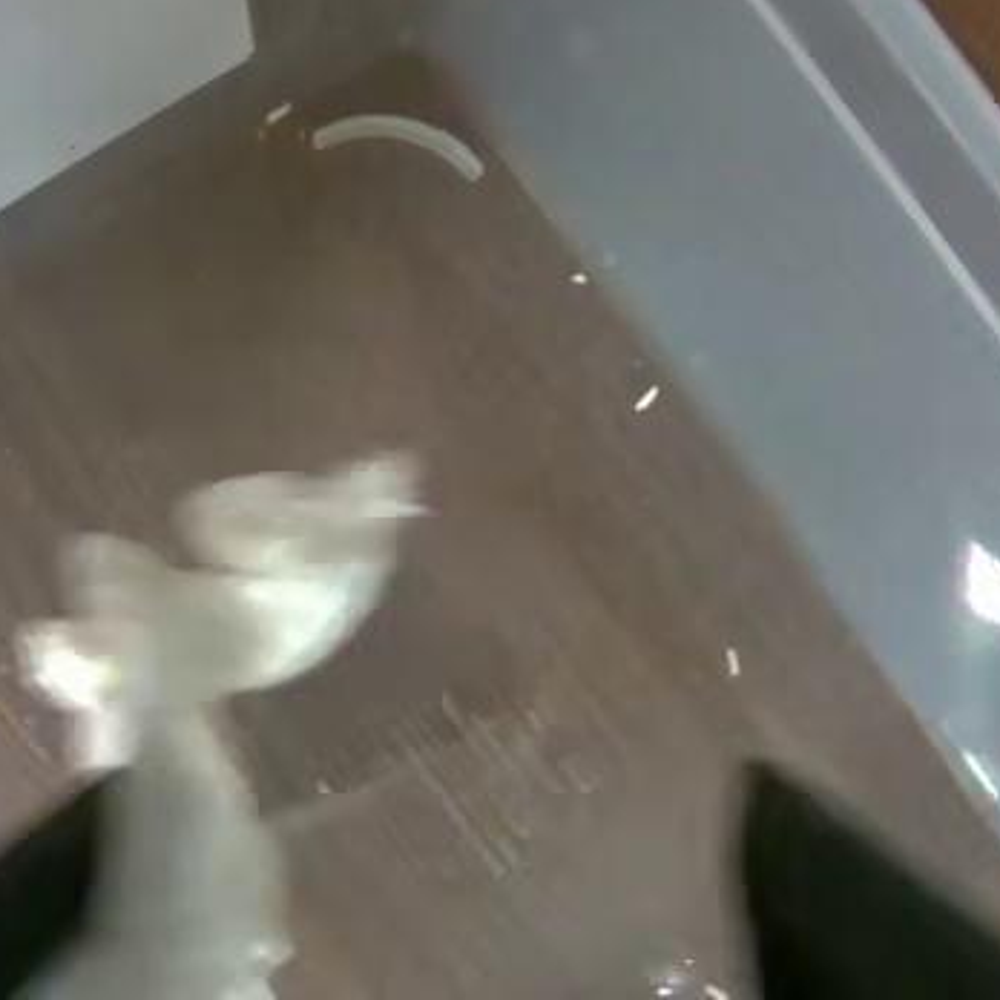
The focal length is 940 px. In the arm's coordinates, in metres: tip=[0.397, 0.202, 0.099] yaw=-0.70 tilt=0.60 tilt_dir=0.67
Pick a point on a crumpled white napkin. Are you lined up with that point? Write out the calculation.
Crumpled white napkin: at (228, 613)
Spot straight below the gripper: (370, 703)
Offset right in the image ≈ -0.030 m
Offset up in the image ≈ 0.019 m
Image right, in the arm's axes = (cos(yaw), sin(yaw)) = (cos(-0.70), sin(-0.70)) = (0.765, -0.644)
Image up, in the arm's axes = (-sin(yaw), cos(yaw)) = (0.644, 0.765)
Move = offset right × image right + offset up × image up = -0.030 × (0.765, -0.644) + 0.019 × (0.644, 0.765) = (-0.011, 0.034) m
New position = tip + move = (0.397, 0.202) + (-0.011, 0.034) = (0.386, 0.236) m
Length of the move = √((-0.011)² + 0.034²) = 0.036 m
Lined up (within 0.02 m)? 0.036 ≥ 0.02, so no
